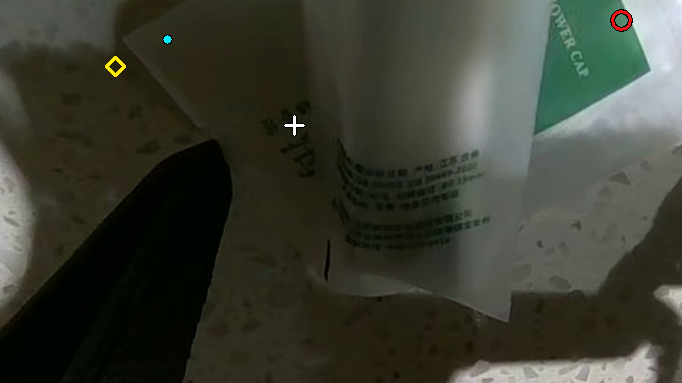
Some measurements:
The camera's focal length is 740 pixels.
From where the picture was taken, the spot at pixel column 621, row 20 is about 0.123 meters away.
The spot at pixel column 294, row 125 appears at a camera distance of 0.135 meters.
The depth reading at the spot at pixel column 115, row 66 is 0.134 meters.
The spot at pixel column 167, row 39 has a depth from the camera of 0.132 meters.
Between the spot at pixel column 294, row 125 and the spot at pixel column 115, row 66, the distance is 0.032 meters.
